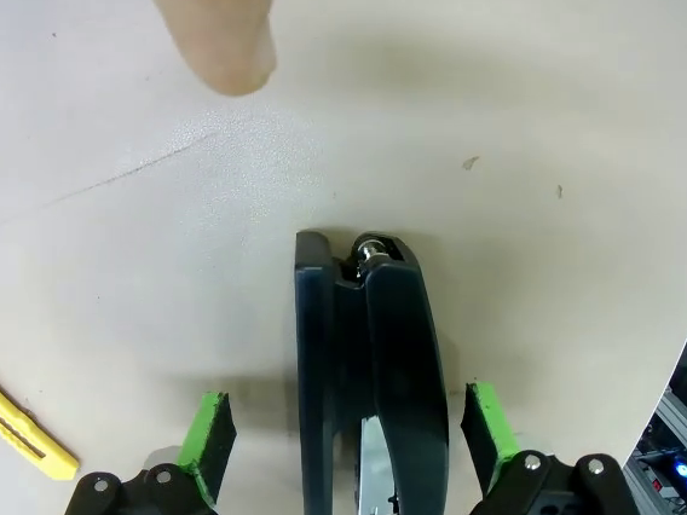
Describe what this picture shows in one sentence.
A gripper with green-edged black fingers is positioned around a dark stapler on a pale surface, with a yellow object at the left and a blurry fingertip-like shape at the top.

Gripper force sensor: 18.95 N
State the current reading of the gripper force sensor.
18.95 N

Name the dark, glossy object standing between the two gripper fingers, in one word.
Stapler

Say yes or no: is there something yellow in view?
Yes, at the left edge.

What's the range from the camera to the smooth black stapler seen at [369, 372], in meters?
0.122

